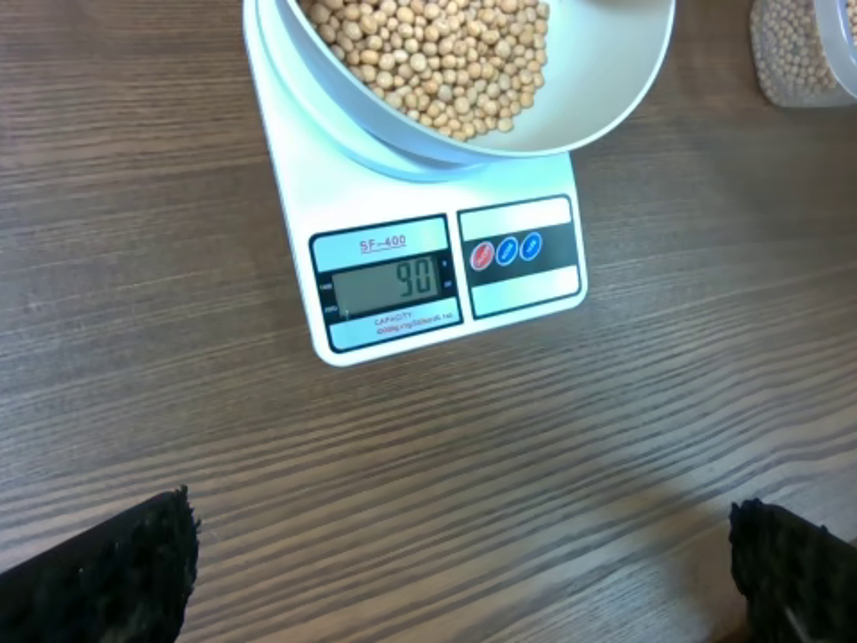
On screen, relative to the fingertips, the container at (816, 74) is higher.
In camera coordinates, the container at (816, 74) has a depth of 36 cm.
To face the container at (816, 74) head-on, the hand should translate 21 cm right and 5 cm up.
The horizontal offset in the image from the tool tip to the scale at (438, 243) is 2 cm left.
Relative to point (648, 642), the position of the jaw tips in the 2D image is higher.
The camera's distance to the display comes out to 27 cm.
